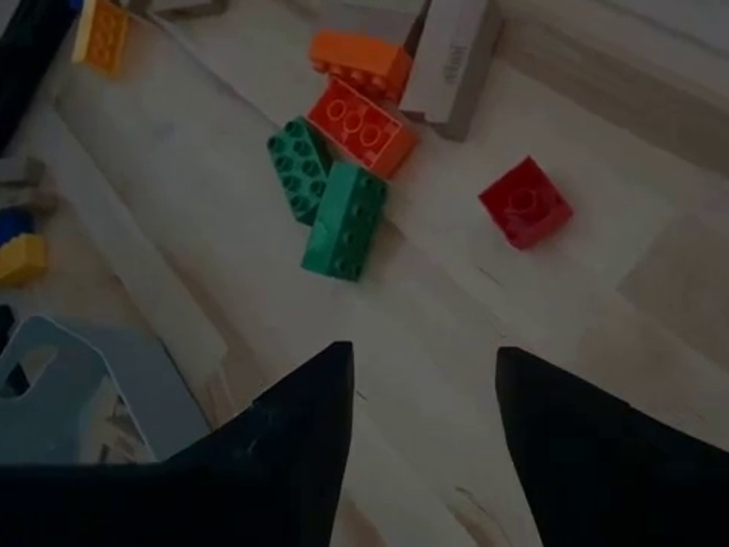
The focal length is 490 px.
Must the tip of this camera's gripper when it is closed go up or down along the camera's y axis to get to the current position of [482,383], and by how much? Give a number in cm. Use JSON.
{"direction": "down", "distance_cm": 3.8}

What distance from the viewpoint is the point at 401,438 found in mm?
272

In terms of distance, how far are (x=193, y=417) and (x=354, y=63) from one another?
25.1 cm

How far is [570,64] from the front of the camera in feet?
0.837

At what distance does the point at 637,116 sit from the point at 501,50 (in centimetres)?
8.5

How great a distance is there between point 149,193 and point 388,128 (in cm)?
23.6

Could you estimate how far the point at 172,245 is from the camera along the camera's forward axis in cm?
39.5

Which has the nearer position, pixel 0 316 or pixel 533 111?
pixel 533 111

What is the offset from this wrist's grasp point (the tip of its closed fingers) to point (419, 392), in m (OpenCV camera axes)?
(0.016, 0.047, 0.162)

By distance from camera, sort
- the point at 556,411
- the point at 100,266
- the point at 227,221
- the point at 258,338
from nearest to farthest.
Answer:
1. the point at 556,411
2. the point at 258,338
3. the point at 227,221
4. the point at 100,266

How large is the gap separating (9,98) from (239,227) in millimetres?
375

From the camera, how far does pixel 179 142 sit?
0.408 metres

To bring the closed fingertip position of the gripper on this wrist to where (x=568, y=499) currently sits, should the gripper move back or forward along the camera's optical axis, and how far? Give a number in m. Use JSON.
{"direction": "back", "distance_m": 0.035}

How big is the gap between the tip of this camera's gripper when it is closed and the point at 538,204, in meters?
0.147

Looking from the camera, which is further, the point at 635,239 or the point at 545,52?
the point at 545,52

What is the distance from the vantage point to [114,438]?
1.078ft

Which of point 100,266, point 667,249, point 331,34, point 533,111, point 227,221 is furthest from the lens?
point 100,266

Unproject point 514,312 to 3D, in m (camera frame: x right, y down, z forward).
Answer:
(0.077, 0.020, 0.251)

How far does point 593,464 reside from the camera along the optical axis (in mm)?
66

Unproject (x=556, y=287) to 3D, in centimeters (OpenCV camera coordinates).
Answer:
(9.6, 0.7, 24.2)

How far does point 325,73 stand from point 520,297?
0.203 m

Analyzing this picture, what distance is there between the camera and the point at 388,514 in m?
0.269

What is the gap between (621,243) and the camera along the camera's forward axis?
0.230m

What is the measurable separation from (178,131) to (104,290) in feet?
0.496

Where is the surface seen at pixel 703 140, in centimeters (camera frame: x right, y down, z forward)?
(15.6, -6.1, 21.9)

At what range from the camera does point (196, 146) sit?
397 mm
